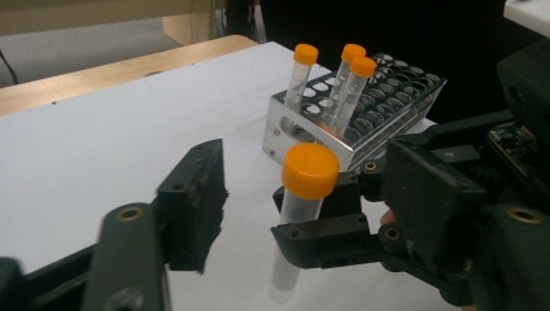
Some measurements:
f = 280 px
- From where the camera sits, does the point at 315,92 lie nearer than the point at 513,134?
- no
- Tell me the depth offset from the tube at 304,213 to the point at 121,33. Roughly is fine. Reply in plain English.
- 1.94 meters behind.
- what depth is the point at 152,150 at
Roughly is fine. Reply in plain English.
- Its depth is about 0.31 meters.
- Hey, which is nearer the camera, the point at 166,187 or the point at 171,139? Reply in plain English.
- The point at 166,187, by the look of it.
